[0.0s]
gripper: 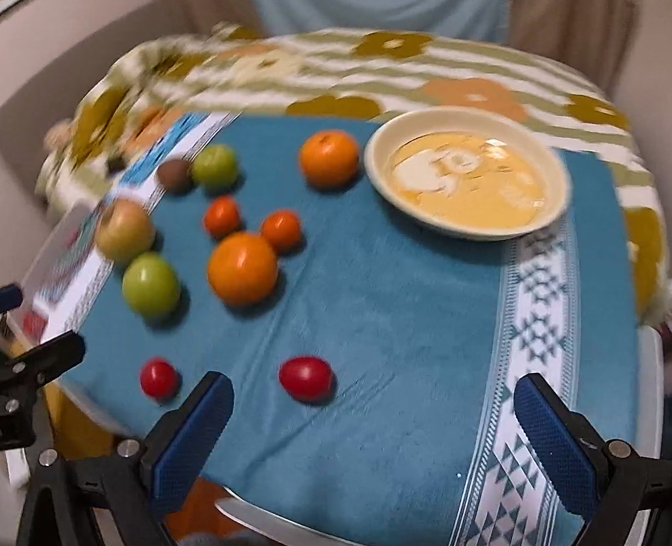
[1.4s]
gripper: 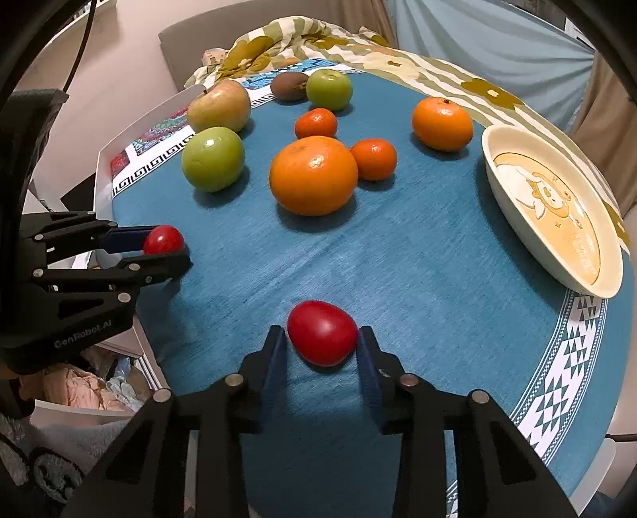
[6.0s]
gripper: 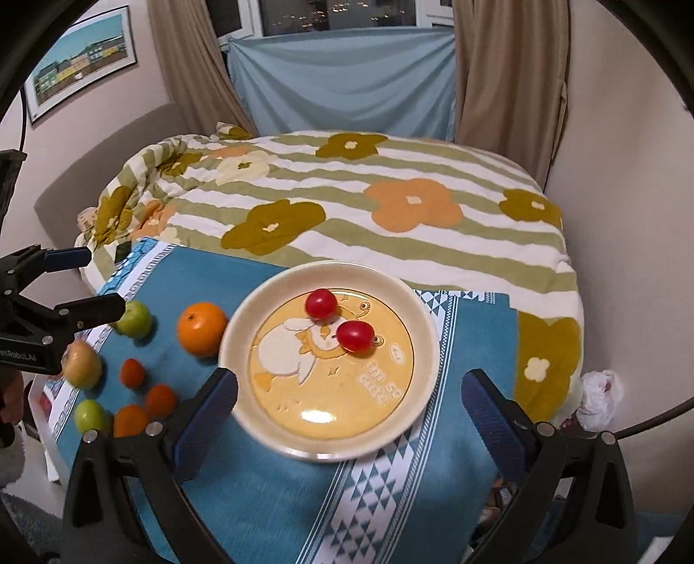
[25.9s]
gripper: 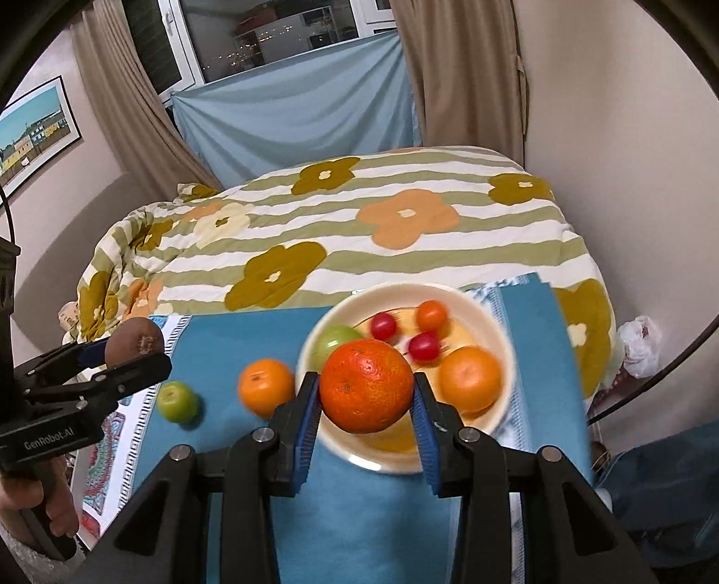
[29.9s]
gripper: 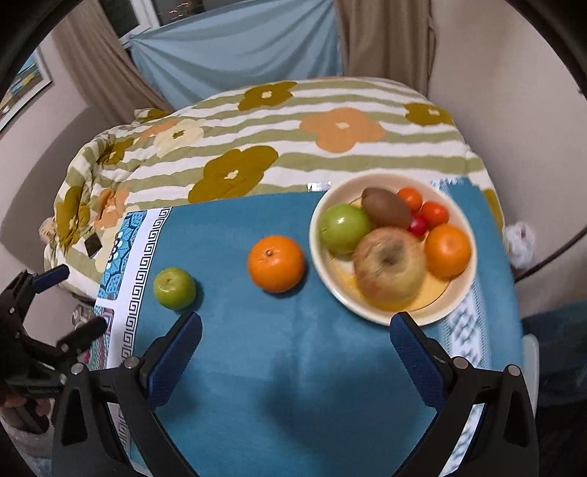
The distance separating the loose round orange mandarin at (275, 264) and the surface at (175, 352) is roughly 14.6 cm.
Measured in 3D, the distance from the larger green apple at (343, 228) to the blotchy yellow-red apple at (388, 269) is 6.4 cm.
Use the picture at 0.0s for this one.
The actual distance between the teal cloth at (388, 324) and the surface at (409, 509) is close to 13.2 cm.
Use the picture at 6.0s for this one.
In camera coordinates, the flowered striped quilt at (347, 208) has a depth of 70.4 cm.
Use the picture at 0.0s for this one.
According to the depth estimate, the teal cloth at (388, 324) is 24.0 cm from the camera.
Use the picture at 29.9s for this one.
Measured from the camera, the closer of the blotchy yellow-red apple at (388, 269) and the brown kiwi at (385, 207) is the blotchy yellow-red apple.
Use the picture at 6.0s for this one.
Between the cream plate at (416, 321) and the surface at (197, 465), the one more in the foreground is the surface at (197, 465).
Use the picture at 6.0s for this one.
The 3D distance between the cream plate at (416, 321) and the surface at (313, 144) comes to 104.7 cm.
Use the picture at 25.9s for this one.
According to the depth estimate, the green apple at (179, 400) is 25.3 cm from the camera.
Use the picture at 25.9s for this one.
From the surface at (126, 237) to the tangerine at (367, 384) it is 129.0 cm.
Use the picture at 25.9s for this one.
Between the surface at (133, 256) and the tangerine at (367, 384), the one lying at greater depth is the surface at (133, 256).
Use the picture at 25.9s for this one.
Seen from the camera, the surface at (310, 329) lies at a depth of 34.0 cm.
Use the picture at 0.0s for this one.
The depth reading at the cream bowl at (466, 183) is 30.3 cm.
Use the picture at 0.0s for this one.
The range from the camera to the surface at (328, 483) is 18.3 cm.
